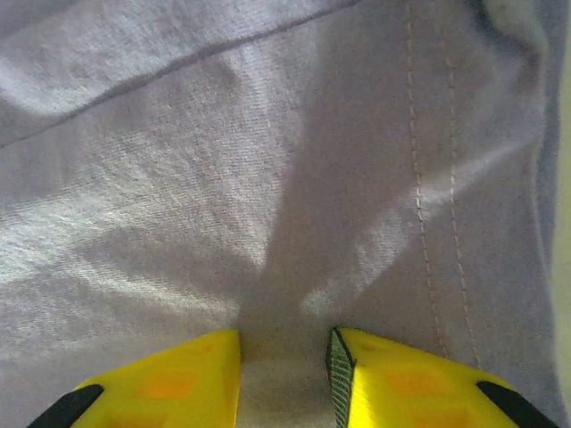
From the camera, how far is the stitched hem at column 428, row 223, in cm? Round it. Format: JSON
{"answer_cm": 8}

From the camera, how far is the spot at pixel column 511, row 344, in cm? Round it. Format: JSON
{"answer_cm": 8}

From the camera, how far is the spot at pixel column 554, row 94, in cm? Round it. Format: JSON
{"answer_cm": 7}

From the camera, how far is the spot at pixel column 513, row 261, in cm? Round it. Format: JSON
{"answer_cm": 8}

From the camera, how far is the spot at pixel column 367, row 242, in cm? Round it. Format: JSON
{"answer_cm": 8}

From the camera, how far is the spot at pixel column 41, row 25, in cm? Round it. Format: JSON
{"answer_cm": 8}

